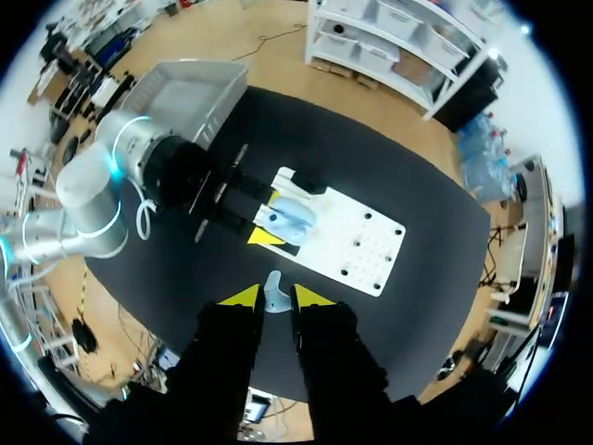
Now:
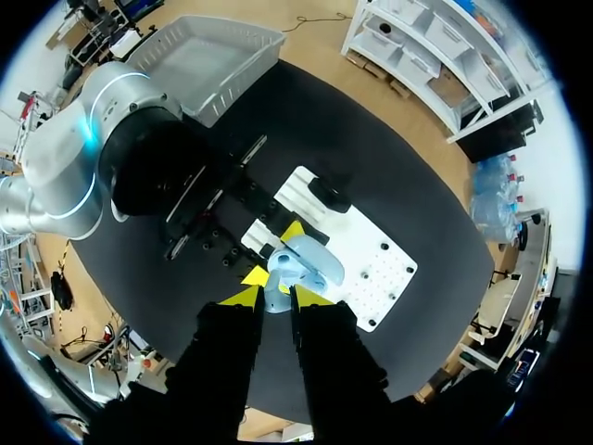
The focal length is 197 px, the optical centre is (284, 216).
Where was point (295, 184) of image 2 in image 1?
[281, 183]
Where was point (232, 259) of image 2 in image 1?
[239, 226]
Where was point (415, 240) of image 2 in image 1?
[396, 206]
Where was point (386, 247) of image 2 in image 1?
[370, 216]
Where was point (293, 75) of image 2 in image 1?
[262, 97]
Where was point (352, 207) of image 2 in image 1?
[330, 188]
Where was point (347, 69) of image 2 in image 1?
[315, 77]
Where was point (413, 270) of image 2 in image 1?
[402, 231]
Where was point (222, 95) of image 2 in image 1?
[210, 125]
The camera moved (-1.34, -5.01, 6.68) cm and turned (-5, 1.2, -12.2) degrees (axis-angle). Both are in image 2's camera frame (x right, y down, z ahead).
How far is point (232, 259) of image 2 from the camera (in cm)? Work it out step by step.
Same point in image 1: (239, 226)
Lens distortion: small
Corrected for the turn = (239, 226) rotated by (5, -1.2, 12.2) degrees = (235, 199)
Shift in y = 199 - 259 = -60 px
Pixels from centre = 199 - 216 = -17 px
Depth = (focal length * move down - pixels from centre * move ahead) / shift = (197 * (-5.01) - (-17) * 6.68) / (-60) = (-986.97 - (-113.56)) / (-60) = -873.41 / (-60) = 14.6 cm
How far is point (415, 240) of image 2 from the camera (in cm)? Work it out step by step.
Same point in image 1: (396, 206)
Lens distortion: too large to triangulate
Depth by eye: about 31.6 cm
